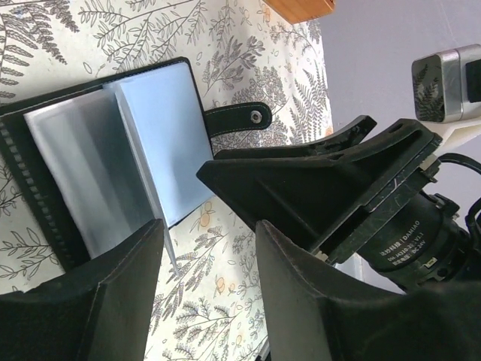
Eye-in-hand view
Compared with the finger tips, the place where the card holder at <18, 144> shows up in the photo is higher.
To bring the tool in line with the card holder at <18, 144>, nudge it left.
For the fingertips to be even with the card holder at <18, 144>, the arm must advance 0.023 m.
